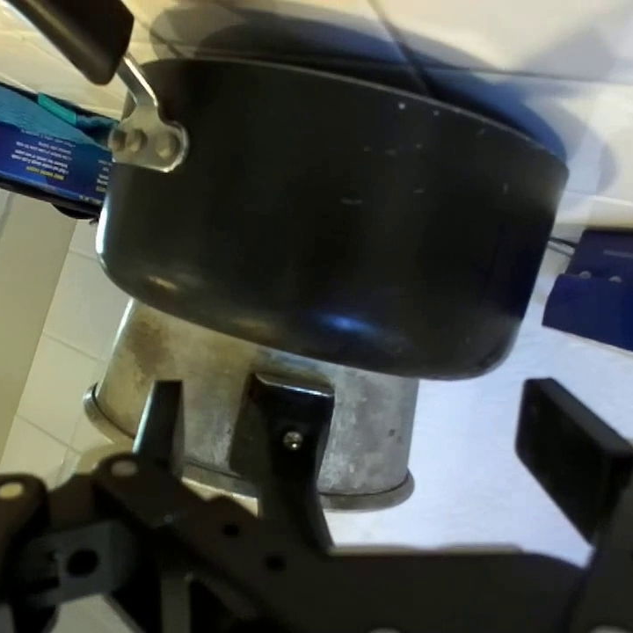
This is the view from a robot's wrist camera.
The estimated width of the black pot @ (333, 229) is 8.7 cm.
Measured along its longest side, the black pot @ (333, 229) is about 16.1 cm.
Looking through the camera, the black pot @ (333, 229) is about 20.1 cm away.
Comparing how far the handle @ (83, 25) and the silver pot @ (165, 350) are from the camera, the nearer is the handle.
